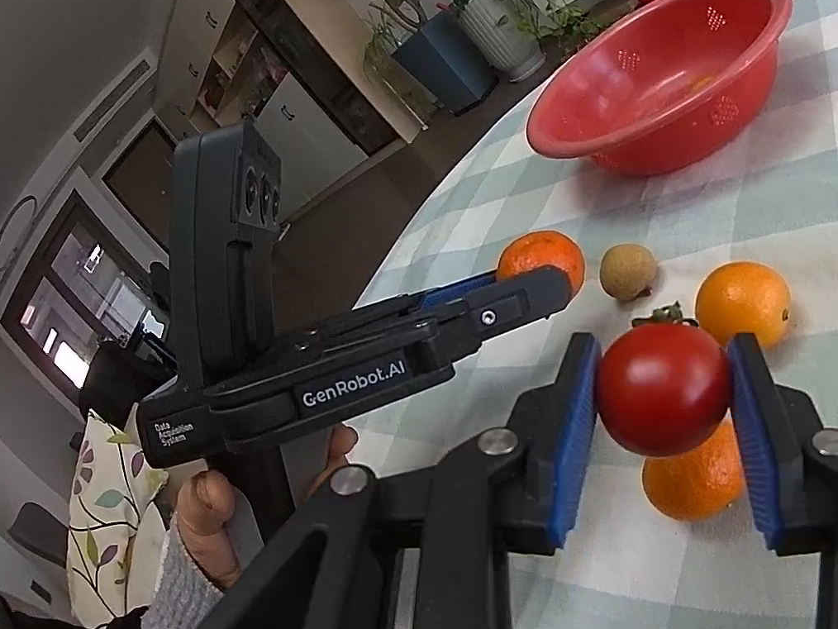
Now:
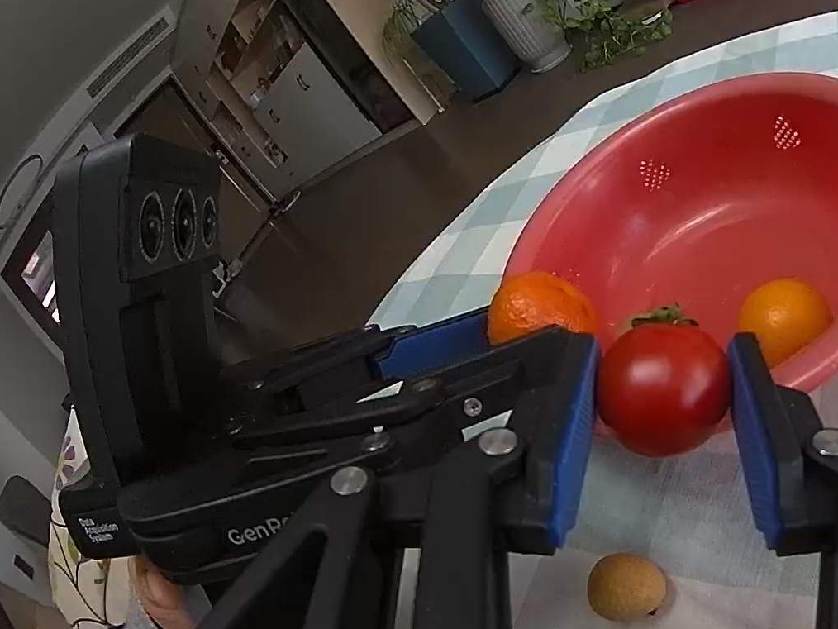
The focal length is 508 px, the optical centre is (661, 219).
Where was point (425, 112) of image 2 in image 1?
[409, 131]
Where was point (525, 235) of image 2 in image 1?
[541, 98]
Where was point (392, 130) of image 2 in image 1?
[378, 151]
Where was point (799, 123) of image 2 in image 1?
[722, 8]
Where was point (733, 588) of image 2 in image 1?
[702, 254]
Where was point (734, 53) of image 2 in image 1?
out of view
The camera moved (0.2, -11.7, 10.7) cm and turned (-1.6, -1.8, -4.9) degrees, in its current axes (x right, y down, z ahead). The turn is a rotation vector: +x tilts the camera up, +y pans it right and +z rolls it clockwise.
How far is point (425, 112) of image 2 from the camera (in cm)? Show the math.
Match in image 1: (409, 131)
Lens distortion: too large to triangulate
Depth ≈ 295.1 cm
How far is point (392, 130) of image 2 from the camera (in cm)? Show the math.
Match in image 1: (378, 151)
Lens distortion: too large to triangulate
Depth ≈ 316.6 cm
